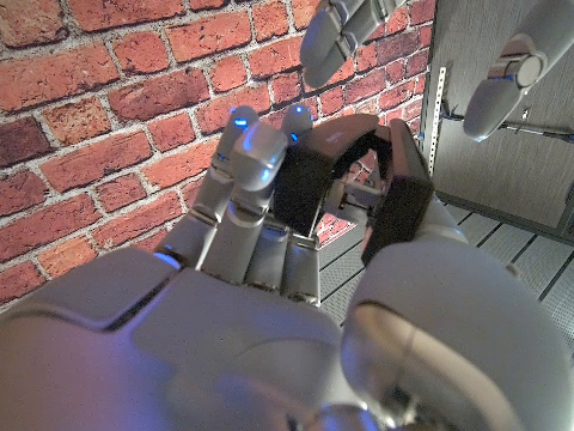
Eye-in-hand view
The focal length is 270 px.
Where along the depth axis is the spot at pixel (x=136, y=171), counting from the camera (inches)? Roughly 21.5 inches from the viewpoint.
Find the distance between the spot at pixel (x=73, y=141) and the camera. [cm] 47.4 centimeters or so.
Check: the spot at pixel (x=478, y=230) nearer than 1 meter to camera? No
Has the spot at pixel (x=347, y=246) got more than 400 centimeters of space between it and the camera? No
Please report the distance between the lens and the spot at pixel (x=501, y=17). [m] Close to 1.463 meters.
